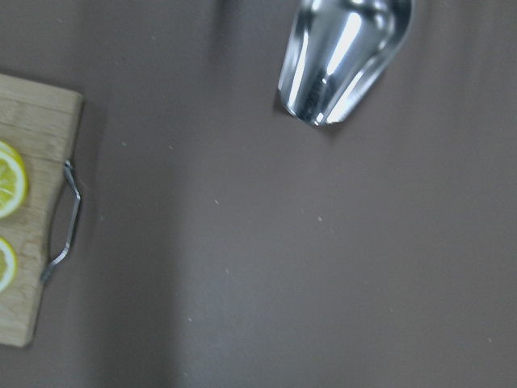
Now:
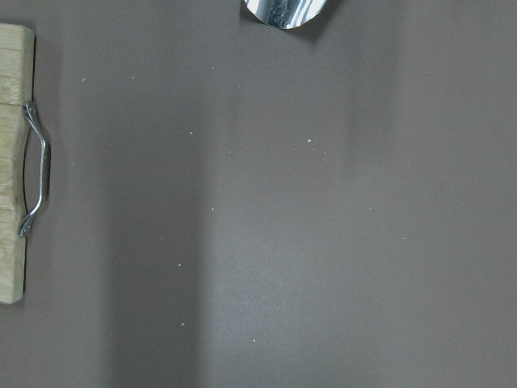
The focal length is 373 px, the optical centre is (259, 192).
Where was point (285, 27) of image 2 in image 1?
[311, 122]
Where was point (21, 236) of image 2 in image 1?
[41, 283]
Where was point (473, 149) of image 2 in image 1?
[455, 241]
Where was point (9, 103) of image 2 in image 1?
[51, 160]
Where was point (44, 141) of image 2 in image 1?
[79, 196]
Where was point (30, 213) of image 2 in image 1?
[52, 262]
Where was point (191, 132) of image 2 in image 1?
[216, 202]
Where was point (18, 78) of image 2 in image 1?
[64, 138]
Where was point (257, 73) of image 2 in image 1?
[281, 157]
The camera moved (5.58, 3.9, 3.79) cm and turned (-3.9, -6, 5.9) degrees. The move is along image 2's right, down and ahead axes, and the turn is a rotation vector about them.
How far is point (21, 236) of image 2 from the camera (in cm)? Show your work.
Match in image 1: (41, 283)
Lens distortion: small
With the camera's turn undone = (41, 283) rotated by (3.9, 6, -5.9) degrees = (102, 271)
Parallax in x = 102 - 21 = 81 px
Pixels from centre = 102 - 259 = -157 px
Depth = (focal length · move right - pixels from centre · move ahead) / parallax = (373 · 5.58 - (-157) · 3.79) / 81 = (2081.34 - (-595.03)) / 81 = 2676.37 / 81 = 33.0 cm
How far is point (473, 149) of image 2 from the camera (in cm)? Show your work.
Match in image 1: (455, 241)
Lens distortion: small
With the camera's turn undone = (455, 241) rotated by (3.9, 6, -5.9) degrees = (510, 194)
Parallax in y = 194 - 149 = 45 px
Pixels from centre = 194 - 192 = 2 px
Depth = (focal length · move down - pixels from centre · move ahead) / parallax = (373 · 3.9 - 2 · 3.79) / 45 = (1454.7 - 7.58) / 45 = 1447.12 / 45 = 32.2 cm
